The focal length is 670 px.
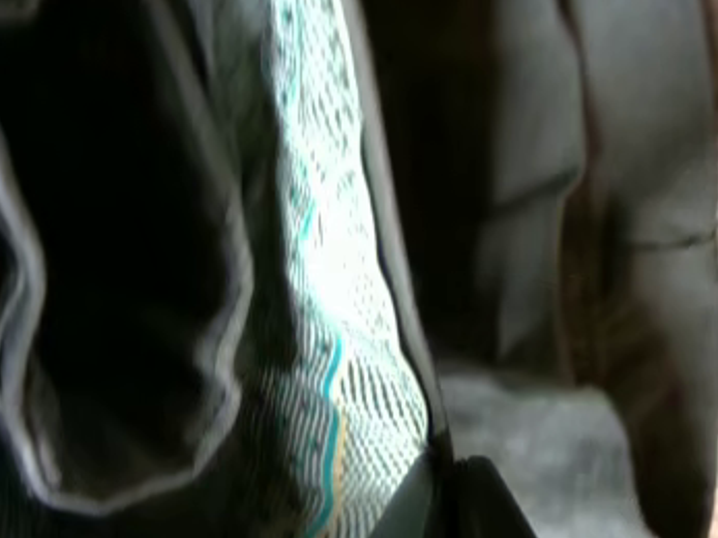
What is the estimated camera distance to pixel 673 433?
116 mm

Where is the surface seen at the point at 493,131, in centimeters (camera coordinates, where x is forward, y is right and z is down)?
(10.1, 2.1, -2.1)

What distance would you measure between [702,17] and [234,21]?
7.0 cm

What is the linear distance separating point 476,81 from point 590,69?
17mm

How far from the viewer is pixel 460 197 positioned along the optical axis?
0.357 feet

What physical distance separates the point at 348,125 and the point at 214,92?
0.084ft

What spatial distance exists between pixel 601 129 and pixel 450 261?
1.37 inches

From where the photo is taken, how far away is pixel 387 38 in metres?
0.101

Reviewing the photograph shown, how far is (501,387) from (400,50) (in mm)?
60

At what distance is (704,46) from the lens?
81 millimetres

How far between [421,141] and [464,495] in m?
0.056

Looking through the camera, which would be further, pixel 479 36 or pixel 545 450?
pixel 545 450

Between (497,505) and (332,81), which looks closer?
(497,505)

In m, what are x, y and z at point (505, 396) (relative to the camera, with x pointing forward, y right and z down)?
(0.118, 0.026, 0.023)

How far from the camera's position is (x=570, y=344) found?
10.9cm

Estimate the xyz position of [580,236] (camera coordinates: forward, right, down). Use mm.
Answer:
(102, 35, -5)

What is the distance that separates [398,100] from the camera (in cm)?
10.6

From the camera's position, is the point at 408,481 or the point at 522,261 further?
the point at 522,261

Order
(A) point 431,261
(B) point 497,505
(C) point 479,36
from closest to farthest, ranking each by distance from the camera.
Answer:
(B) point 497,505, (C) point 479,36, (A) point 431,261

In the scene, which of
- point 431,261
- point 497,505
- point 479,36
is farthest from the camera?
point 431,261

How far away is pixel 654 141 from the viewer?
0.091 metres

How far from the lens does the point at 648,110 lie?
0.089 meters

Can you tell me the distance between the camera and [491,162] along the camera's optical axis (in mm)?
103
